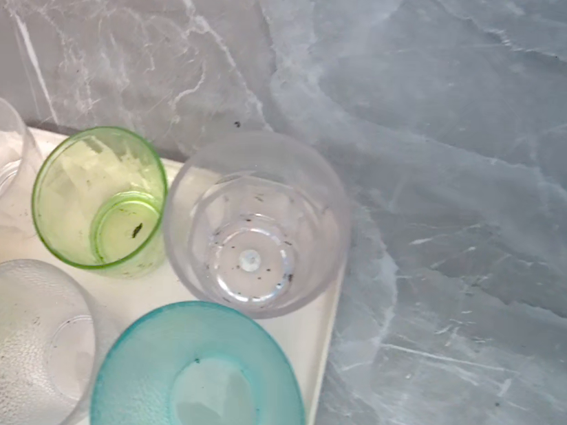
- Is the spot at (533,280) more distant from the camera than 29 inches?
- No
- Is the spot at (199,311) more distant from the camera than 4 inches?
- Yes
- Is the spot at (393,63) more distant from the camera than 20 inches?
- No
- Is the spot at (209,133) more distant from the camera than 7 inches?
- Yes
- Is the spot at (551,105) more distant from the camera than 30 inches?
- No
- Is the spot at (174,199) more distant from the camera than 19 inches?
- No
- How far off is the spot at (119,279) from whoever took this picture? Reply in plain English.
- 11.3 inches or so.
